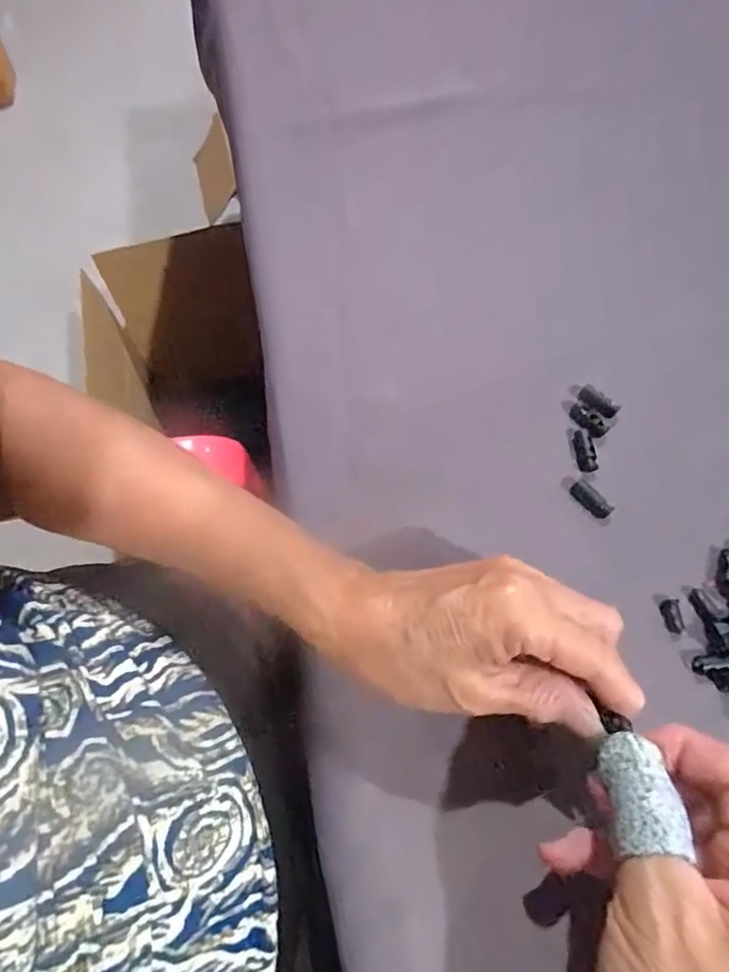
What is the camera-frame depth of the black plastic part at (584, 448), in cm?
32.0
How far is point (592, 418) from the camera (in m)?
0.324
